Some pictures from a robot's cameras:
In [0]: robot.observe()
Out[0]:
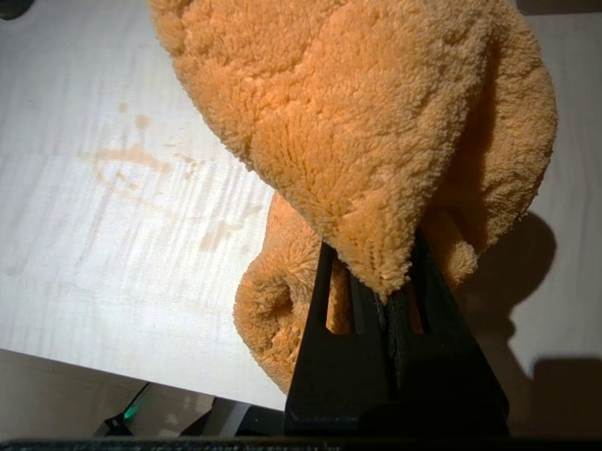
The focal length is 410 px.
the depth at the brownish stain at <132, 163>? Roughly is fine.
The z-distance from the camera to the brownish stain at <132, 163> is 422 mm.

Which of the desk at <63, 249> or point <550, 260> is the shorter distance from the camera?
Checking the desk at <63, 249> against point <550, 260>, the one with less depth is point <550, 260>.

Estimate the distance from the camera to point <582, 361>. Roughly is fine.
Looking through the camera, point <582, 361> is about 264 mm away.

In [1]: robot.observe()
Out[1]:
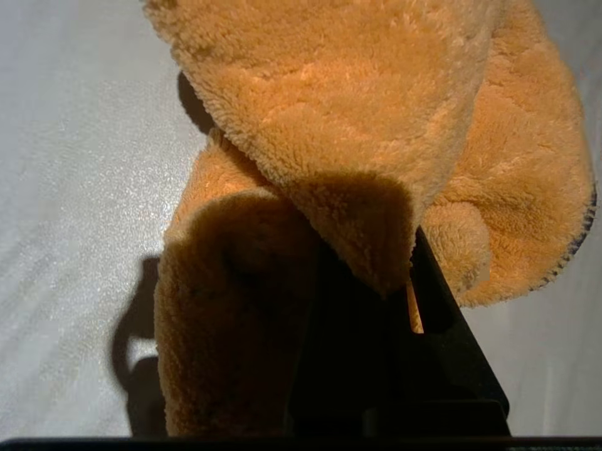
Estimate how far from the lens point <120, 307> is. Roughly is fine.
The camera depth at point <120, 307> is 124 mm.

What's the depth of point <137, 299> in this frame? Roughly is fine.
The z-distance from the camera to point <137, 299> is 126 mm.

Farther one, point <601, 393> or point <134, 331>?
In terms of distance to the camera, between point <601, 393> and point <134, 331> the larger belongs to point <601, 393>.

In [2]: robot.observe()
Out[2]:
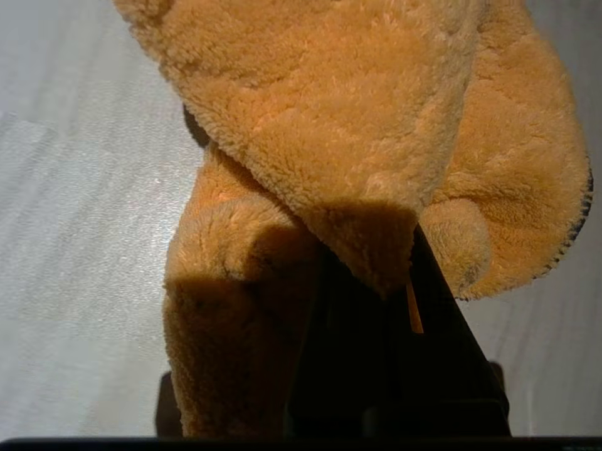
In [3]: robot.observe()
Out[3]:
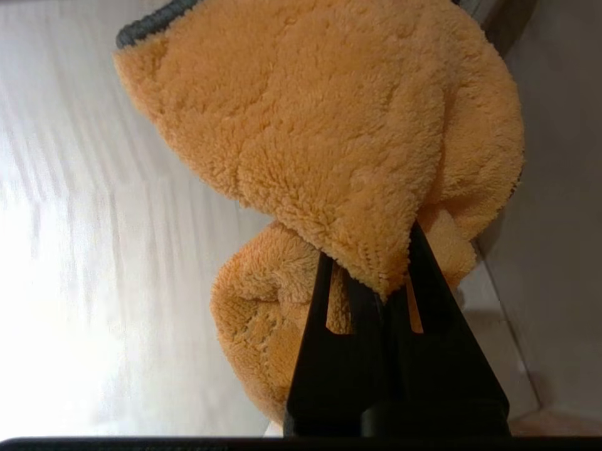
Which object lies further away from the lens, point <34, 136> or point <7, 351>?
Between point <34, 136> and point <7, 351>, the object deeper in the scene is point <34, 136>.

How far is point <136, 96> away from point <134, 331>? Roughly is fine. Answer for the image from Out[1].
The direct distance between point <136, 96> and point <134, 331> works out to 72 mm.

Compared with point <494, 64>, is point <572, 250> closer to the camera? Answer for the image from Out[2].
No

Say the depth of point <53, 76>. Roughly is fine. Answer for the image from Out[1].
Point <53, 76> lies at roughly 128 mm from the camera.

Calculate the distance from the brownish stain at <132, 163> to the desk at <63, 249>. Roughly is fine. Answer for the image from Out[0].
A straight line from the brownish stain at <132, 163> to the desk at <63, 249> would be 109 mm long.

